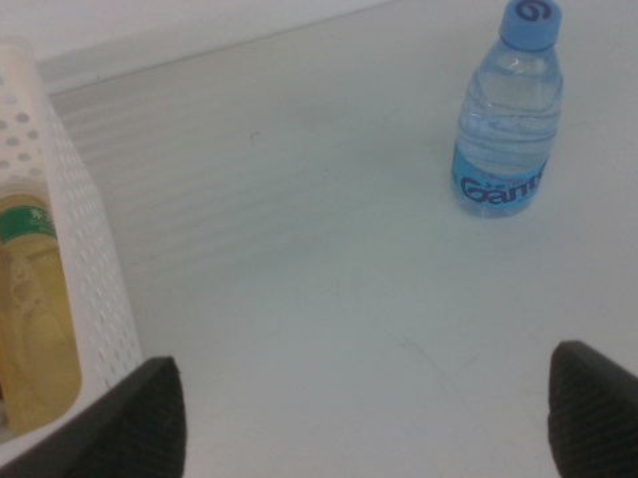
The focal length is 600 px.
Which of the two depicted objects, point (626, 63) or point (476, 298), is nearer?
point (476, 298)

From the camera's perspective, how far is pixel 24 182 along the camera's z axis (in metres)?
0.439

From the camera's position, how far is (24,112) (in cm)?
40.5

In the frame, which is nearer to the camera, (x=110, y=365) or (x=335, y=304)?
(x=110, y=365)

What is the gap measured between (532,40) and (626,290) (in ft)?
0.638

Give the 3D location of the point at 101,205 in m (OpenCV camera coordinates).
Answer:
(-0.173, -0.027, 0.493)

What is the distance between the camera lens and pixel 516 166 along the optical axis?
40.0cm

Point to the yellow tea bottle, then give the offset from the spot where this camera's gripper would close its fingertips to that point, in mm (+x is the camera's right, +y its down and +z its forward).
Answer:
(27, 306), offset (-177, 7, 237)

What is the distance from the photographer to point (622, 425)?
89 mm

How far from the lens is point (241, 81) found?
578 millimetres

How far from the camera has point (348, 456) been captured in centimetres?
37.4

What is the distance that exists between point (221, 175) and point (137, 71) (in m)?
0.148

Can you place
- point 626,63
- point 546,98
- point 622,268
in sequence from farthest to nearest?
point 626,63 → point 622,268 → point 546,98

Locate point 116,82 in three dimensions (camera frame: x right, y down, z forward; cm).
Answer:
(-19.3, -14.9, 58.9)

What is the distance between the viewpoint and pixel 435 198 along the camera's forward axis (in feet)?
1.571

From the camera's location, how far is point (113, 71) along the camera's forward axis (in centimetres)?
56.3

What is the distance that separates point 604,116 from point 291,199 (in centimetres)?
27.7

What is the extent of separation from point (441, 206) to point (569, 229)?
9.7 centimetres
